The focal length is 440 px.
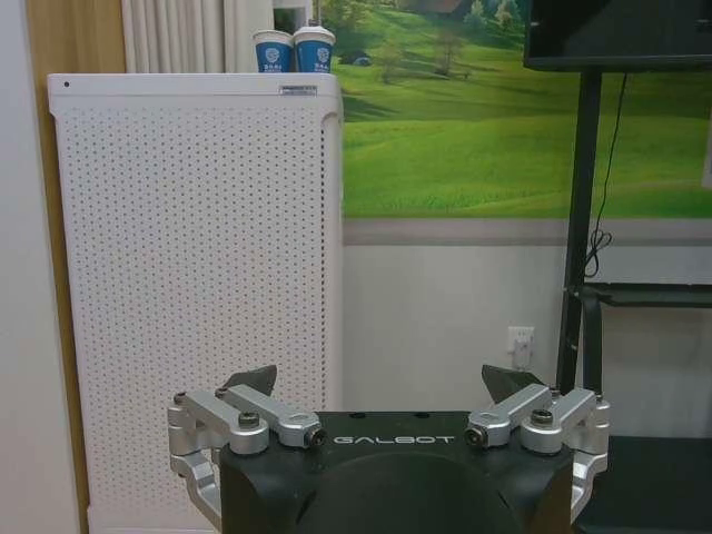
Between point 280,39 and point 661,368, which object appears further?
point 661,368

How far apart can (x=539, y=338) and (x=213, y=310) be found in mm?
1022

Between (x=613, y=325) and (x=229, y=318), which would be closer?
(x=229, y=318)

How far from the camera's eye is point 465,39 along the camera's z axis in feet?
4.150

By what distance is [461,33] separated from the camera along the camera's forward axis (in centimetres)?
126.2

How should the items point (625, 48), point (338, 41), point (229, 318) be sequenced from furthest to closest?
point (338, 41), point (625, 48), point (229, 318)

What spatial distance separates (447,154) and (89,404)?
3.707 ft

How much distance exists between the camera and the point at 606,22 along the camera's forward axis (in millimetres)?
1027

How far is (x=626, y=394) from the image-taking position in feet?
4.692

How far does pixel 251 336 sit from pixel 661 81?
1354 millimetres

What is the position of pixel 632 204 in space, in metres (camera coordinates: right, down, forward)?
(0.840, -0.215, 1.329)

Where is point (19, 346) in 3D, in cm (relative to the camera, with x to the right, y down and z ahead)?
(-70.8, 15.1, 91.4)

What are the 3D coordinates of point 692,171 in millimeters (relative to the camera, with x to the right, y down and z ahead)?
(1010, -310, 1310)

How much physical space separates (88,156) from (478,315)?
3.687 feet

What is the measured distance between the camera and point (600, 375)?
1.135 m

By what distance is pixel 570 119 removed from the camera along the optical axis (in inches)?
50.85

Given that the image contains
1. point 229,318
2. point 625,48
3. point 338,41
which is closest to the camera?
point 229,318

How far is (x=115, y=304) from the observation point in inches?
35.54

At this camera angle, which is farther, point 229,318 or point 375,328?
point 375,328

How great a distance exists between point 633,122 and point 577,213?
0.354 meters

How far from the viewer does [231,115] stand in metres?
0.837

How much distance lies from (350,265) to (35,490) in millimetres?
943

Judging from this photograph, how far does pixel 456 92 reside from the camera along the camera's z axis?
128.8 cm
